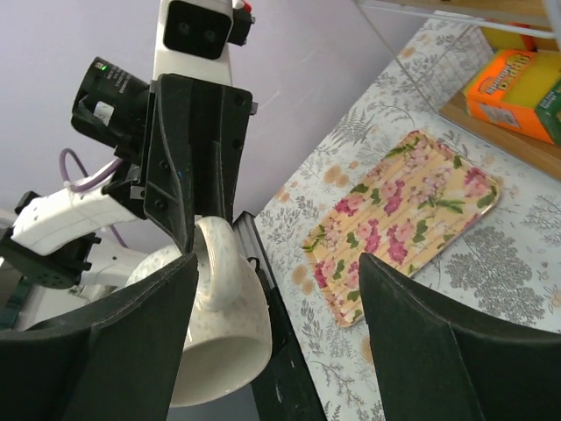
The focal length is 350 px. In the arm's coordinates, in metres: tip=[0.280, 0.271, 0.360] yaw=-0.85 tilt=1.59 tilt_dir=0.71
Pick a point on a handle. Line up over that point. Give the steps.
Handle: at (215, 296)
Where the gripper would land: (532, 399)
Gap right in the picture ≈ -0.045 m
Gap up in the picture ≈ 0.000 m
Picture right, in the arm's axes = (cos(yaw), sin(yaw)) = (cos(-0.85), sin(-0.85)) = (0.660, -0.751)
Picture up, in the arm's axes = (-sin(yaw), cos(yaw)) = (0.751, 0.660)
Move = gap right × picture right + gap up × picture up = -0.045 × (0.660, -0.751) + 0.000 × (0.751, 0.660) = (-0.030, 0.034) m
Goal = tip + move = (0.280, 0.271) + (-0.030, 0.034) = (0.250, 0.305) m
Length of the move = √((-0.030)² + 0.034²) = 0.045 m
Lined up to begin with (within 0.02 m)? 0.045 ≥ 0.02, so no
